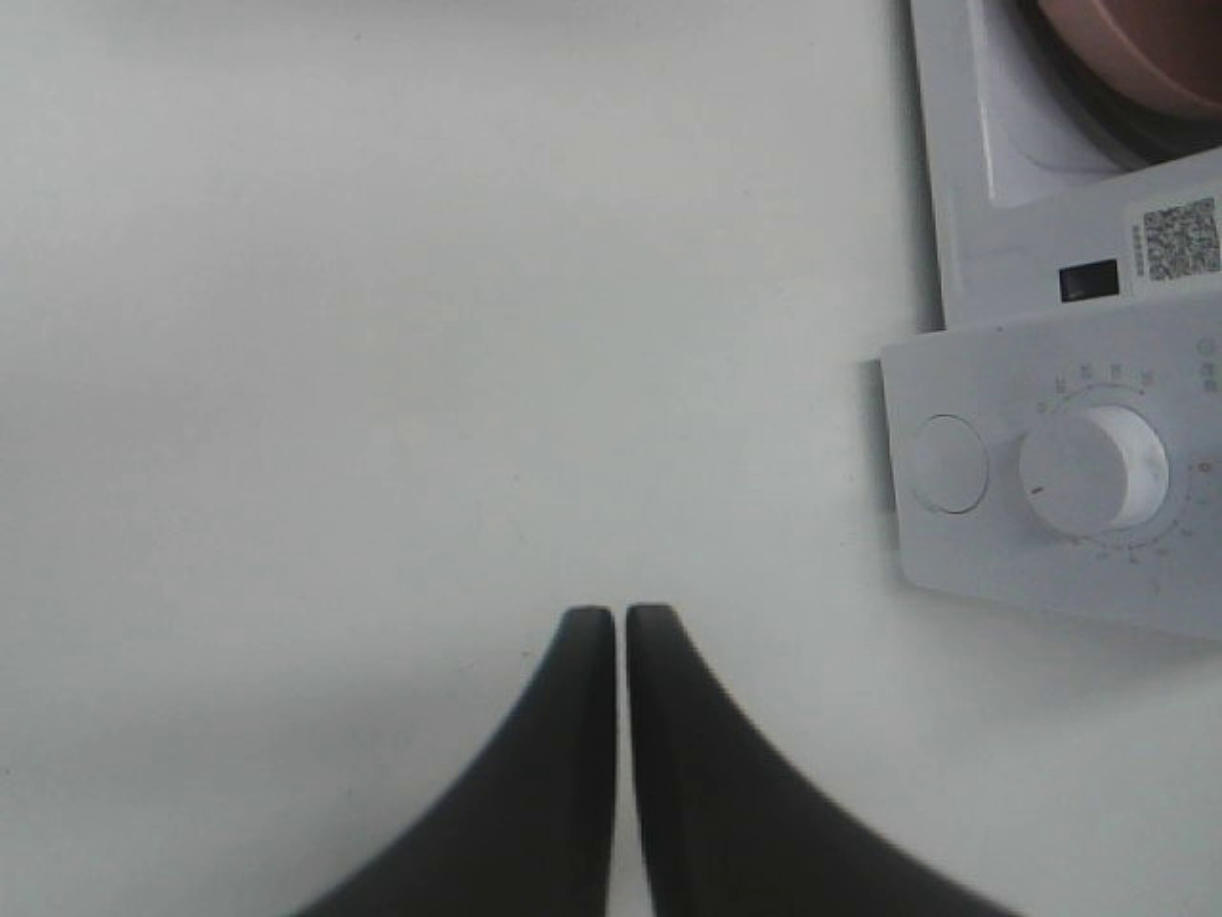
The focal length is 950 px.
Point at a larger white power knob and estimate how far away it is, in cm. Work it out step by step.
Location: (1093, 467)
Edge pixels: (1081, 408), (1107, 530)
Size in pixels = √((1107 − 1081)² + (530 − 408)²) = 125 px
True size ≈ 3.5 cm
Distance = focal length × true size / size in pixels = 950 × 3.5 / 125 = 26.6 cm
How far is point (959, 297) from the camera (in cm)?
33.6
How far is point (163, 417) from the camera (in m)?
0.273
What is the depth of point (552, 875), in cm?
6.7
